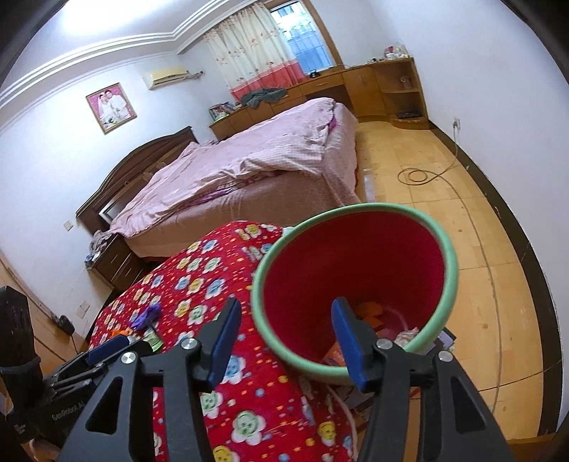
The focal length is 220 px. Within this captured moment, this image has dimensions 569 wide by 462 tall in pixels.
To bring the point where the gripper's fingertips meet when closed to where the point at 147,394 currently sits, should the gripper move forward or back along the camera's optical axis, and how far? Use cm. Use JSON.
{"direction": "back", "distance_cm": 7.3}

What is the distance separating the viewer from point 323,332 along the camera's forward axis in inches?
15.39

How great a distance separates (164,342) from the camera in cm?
28.9

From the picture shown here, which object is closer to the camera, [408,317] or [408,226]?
[408,226]

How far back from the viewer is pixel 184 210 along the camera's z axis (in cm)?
116.8

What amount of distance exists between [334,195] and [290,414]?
775 mm

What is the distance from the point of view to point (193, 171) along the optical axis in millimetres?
1699

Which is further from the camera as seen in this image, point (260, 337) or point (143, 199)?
point (143, 199)

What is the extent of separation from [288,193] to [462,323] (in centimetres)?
83.6

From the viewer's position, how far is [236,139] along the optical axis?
1.95 m

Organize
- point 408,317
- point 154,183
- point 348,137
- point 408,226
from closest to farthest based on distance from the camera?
point 408,226 < point 408,317 < point 348,137 < point 154,183

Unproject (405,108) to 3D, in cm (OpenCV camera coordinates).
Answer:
(137.5, -159.4, 185.0)

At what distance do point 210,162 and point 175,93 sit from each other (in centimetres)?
230.6

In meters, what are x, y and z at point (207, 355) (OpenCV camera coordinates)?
(-0.030, 0.041, 0.072)

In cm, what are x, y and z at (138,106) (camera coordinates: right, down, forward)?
(-196.6, -188.9, 196.3)

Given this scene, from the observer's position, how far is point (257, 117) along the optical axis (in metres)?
2.90

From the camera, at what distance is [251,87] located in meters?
2.81

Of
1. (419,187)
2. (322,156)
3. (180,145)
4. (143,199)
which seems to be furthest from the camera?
(180,145)

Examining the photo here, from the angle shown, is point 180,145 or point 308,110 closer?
point 308,110

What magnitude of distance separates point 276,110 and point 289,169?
2.59 m

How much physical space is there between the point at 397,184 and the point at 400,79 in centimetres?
155.6

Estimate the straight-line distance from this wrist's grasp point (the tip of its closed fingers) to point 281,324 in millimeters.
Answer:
155

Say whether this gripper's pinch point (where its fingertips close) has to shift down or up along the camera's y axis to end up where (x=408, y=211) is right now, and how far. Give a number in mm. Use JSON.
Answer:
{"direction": "up", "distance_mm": 82}

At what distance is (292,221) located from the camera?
93.7 cm

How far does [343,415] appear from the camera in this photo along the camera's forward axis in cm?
23.3

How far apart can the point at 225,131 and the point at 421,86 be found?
9.834 ft

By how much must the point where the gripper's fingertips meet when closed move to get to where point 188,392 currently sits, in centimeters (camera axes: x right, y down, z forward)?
(-3.1, 0.9, -7.7)
